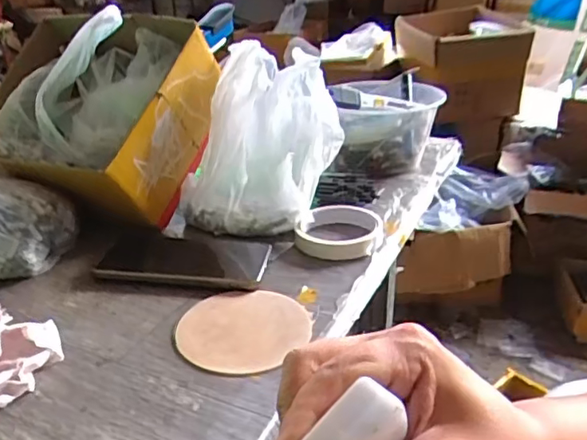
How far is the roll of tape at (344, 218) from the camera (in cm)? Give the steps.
Opposite edges: (294, 229), (383, 229)
Real span: about 9.0 cm
Apparent span = 383 - 294 = 89 px
Focal length: about 570 px
Distance = focal length * real span / apparent span = 570 * 9.0 / 89 = 57.6 cm
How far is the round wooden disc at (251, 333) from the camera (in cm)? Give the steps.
Opposite edges: (172, 338), (313, 326)
Real span: about 11.3 cm
Apparent span = sqrt((313 - 172)^2 + (338 - 326)^2) = 142 px
Distance = focal length * real span / apparent span = 570 * 11.3 / 142 = 45.4 cm
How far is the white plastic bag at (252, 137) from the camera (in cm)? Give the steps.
Opposite edges: (297, 48), (236, 236)
Real span: about 21.2 cm
Apparent span = sqrt((297 - 236)^2 + (236 - 48)^2) = 198 px
Distance = focal length * real span / apparent span = 570 * 21.2 / 198 = 61.0 cm
